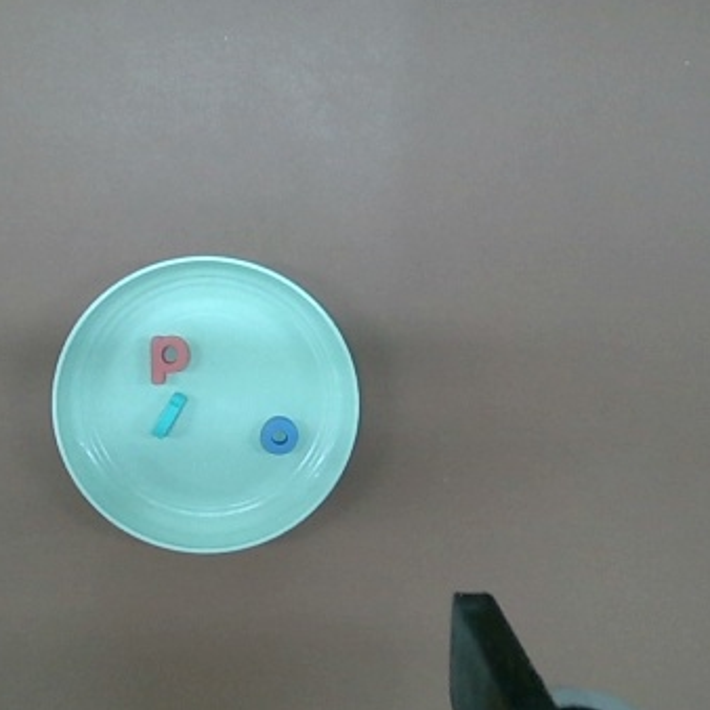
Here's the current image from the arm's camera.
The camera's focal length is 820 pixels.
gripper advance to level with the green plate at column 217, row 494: 38.2 cm
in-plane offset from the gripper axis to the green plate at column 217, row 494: left 2.3 cm; down 10.2 cm
